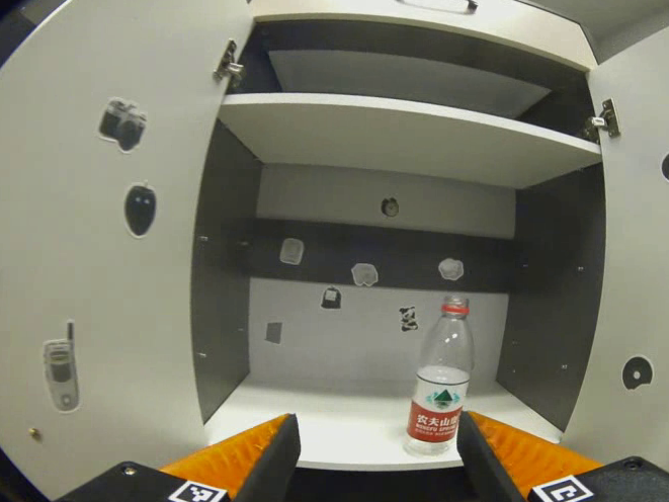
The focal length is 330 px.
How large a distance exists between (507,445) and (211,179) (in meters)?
0.391

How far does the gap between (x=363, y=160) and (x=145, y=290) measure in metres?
0.421

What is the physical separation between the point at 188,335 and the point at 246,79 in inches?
14.45

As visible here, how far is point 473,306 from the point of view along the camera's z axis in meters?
0.553

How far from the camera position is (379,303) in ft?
1.850

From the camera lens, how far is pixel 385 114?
344 millimetres

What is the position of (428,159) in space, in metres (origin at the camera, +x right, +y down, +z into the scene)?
(0.147, -0.168, 0.484)

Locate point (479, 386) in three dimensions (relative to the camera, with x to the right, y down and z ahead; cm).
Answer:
(27.1, 29.7, 52.7)

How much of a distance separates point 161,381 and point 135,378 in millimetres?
39

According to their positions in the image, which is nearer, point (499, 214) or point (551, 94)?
point (551, 94)

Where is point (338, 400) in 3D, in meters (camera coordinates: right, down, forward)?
(-0.001, 0.275, 0.477)

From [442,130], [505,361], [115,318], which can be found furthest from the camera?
[505,361]

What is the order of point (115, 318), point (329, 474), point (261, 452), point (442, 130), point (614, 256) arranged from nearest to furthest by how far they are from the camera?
point (261, 452), point (115, 318), point (614, 256), point (442, 130), point (329, 474)

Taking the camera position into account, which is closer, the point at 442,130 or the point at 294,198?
the point at 442,130

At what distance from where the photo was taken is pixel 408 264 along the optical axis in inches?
22.28

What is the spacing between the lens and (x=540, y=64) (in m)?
0.330

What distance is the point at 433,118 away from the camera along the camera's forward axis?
334 millimetres

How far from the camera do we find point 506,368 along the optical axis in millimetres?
509

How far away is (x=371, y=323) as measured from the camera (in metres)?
0.563

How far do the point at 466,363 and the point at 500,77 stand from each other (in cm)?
49.7

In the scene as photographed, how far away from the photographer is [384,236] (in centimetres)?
57.2

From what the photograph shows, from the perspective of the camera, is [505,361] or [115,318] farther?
[505,361]

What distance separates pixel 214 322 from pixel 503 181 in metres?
0.548
